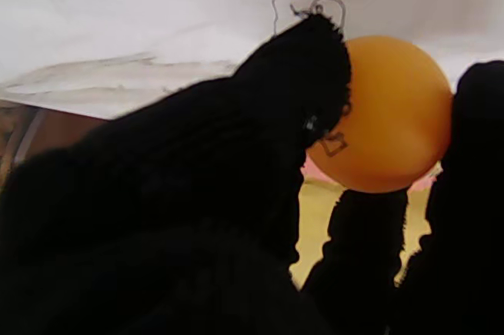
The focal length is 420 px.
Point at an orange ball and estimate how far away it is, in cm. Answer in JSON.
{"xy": [384, 146], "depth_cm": 10.6}
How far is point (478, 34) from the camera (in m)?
0.164
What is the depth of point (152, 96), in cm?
29.5
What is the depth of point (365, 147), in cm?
10.7
